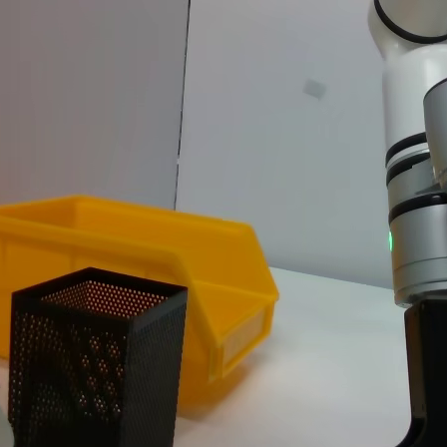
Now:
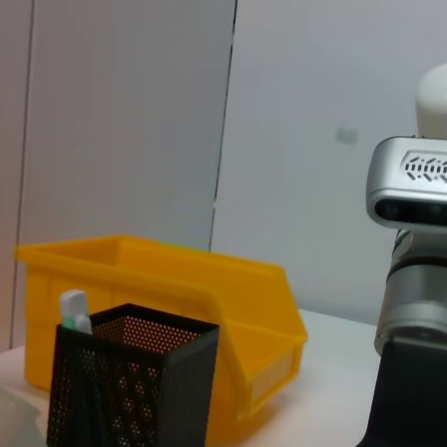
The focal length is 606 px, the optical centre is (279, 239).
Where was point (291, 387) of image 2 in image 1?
[263, 346]
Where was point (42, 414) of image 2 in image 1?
[2, 386]
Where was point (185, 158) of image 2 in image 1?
[144, 113]
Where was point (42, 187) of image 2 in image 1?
out of view
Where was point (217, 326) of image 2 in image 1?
[184, 288]
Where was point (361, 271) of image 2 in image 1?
[330, 227]
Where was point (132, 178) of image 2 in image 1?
[89, 134]
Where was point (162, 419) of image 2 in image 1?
[130, 387]
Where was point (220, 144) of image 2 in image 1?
[181, 98]
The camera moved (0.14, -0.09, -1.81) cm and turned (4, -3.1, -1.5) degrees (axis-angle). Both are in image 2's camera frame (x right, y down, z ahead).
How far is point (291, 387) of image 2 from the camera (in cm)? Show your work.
Same point in image 1: (263, 346)
Lens distortion: small
Without the rotation = (263, 346) rotated by (-4, 3.1, 1.5) degrees = (292, 390)
Disparity in y = 390 − 387 = 3 px, too small to triangulate
Depth ≈ 59.7 cm
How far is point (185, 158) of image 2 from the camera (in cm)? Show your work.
Same point in image 1: (144, 113)
Lens distortion: small
Without the rotation = (144, 113) rotated by (-4, 3.1, 1.5) degrees = (182, 155)
Disparity in x = 182 − 185 = -3 px, too small to triangulate
Depth ≈ 84.9 cm
